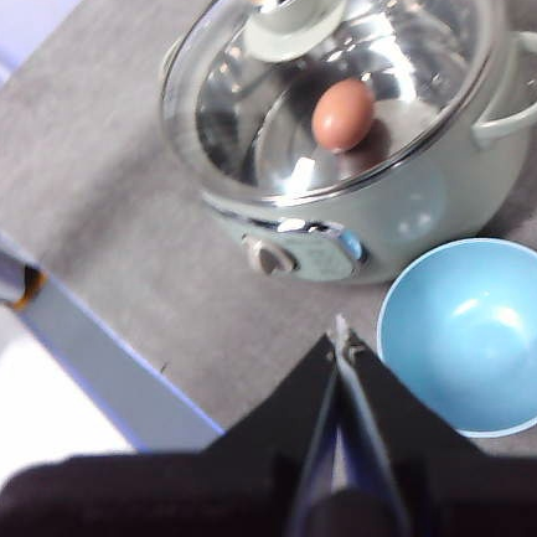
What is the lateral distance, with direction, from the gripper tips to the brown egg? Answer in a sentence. Centering the tool tip on the brown egg calls for a sideways translation of 0.3 centimetres right.
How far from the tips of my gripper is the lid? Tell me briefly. Distance from the fingertips to the lid: 33.2 centimetres.
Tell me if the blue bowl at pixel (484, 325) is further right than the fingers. Yes.
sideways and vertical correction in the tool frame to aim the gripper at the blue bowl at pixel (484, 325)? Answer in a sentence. To line the gripper up with the blue bowl at pixel (484, 325) in its own frame, it should move 9.6 centimetres right and 11.8 centimetres down.
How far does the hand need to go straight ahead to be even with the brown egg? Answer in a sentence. For the fingertips to be even with the brown egg, the arm must advance 29.2 centimetres.
